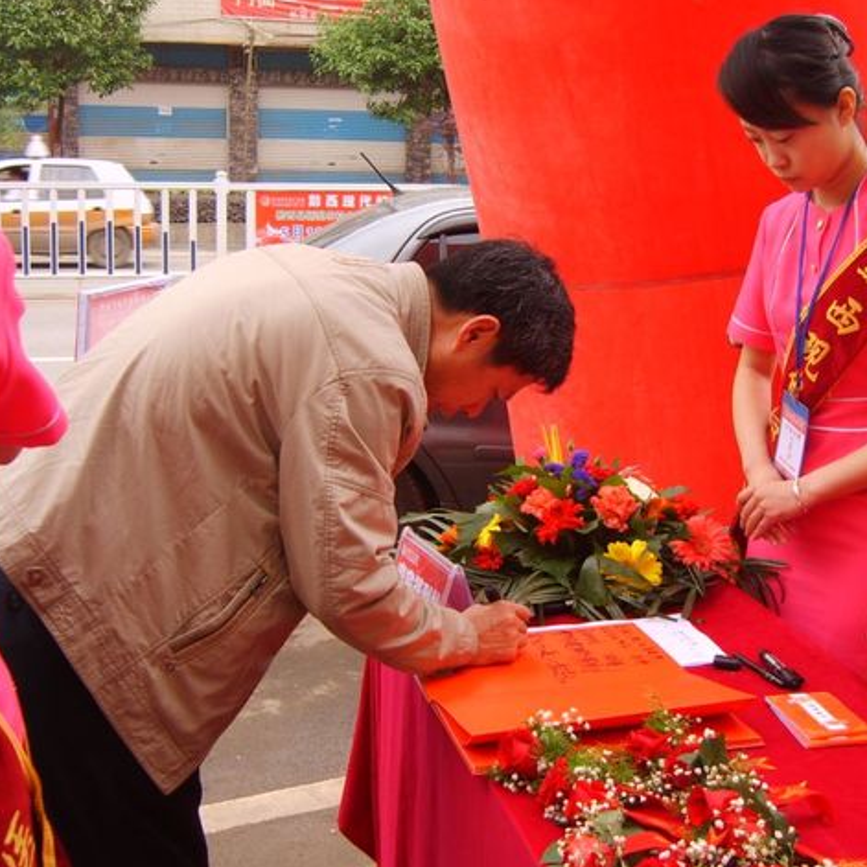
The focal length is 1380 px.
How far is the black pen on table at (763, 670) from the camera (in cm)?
183.1
